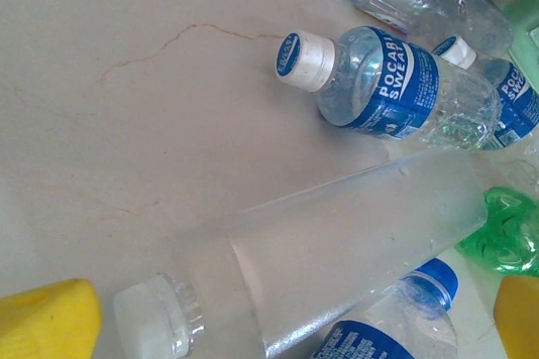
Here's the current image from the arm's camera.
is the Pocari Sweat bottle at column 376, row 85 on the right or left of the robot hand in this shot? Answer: right
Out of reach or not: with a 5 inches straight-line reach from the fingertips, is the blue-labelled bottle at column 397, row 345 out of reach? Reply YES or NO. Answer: NO
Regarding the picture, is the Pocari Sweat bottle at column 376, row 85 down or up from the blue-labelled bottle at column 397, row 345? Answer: up
